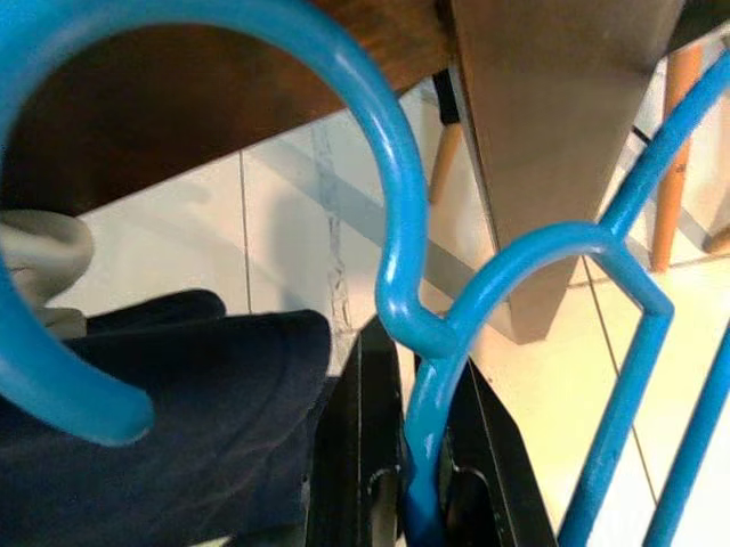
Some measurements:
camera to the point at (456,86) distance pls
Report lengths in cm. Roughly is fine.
12 cm
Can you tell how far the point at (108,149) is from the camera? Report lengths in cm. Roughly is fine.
12 cm
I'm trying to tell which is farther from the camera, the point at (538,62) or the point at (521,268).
the point at (538,62)
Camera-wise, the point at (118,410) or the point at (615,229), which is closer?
the point at (118,410)
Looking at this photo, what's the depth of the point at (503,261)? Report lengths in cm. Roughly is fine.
7 cm
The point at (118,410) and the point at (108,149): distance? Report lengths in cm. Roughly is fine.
8 cm
